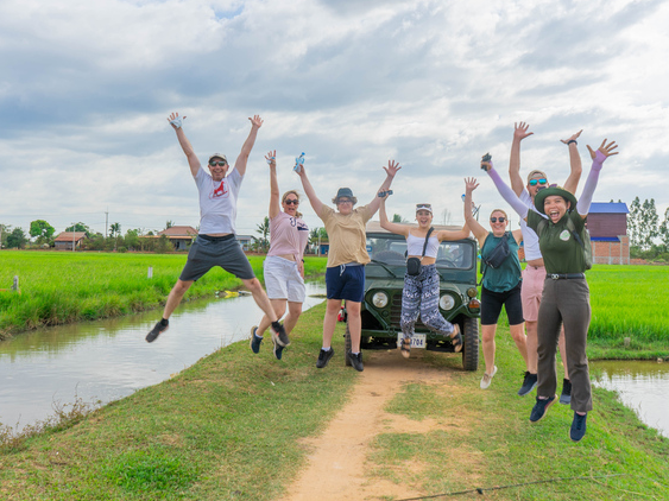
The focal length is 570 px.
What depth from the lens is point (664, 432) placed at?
23.6 ft

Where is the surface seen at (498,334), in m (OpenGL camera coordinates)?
(4.20, -2.15, -14.23)

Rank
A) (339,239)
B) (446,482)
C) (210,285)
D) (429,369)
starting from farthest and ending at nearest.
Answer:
(210,285)
(429,369)
(339,239)
(446,482)

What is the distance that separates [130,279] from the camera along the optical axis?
22915mm

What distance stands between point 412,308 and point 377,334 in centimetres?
135

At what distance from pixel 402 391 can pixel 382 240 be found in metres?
3.28

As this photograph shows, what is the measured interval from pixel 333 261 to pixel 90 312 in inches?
491

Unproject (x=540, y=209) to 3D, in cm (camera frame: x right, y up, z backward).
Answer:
(161, 32, -432)

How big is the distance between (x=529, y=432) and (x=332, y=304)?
10.0 feet

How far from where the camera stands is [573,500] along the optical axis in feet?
13.8

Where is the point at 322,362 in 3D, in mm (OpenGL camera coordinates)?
(-159, -1578, -7992)

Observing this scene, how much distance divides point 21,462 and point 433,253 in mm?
4898

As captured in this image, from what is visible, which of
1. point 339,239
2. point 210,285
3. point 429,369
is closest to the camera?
point 339,239

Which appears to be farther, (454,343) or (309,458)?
(454,343)

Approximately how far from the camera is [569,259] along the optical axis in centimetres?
411

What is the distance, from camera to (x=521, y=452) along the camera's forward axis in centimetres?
523

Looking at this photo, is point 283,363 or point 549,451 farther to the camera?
point 283,363

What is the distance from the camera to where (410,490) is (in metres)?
4.42

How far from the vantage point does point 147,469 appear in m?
4.72

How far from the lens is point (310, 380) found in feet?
27.0

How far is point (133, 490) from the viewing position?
445 centimetres

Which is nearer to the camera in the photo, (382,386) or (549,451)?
(549,451)

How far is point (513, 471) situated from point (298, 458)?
6.21 ft
